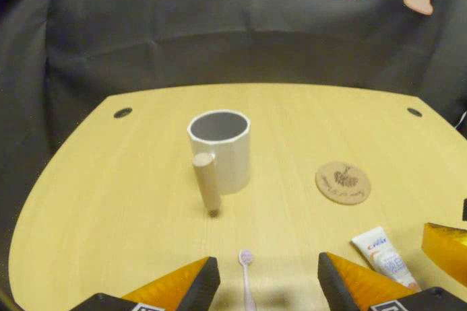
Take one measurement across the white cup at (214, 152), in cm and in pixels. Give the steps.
True size ≈ 7.6 cm
Opposite edges: (193, 152), (248, 152)
Apparent size = 248 - 193 = 55 px
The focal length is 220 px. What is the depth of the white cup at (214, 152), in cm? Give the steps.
Distance from the camera = focal length * true size / apparent size = 220 * 7.6 / 55 = 30.4 cm
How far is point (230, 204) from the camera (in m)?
0.330
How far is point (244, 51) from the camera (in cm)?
56.3
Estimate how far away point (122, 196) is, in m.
0.334
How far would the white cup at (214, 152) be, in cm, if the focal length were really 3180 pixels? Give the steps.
Distance from the camera = focal length * true size / apparent size = 3180 * 7.6 / 55 = 439.4 cm
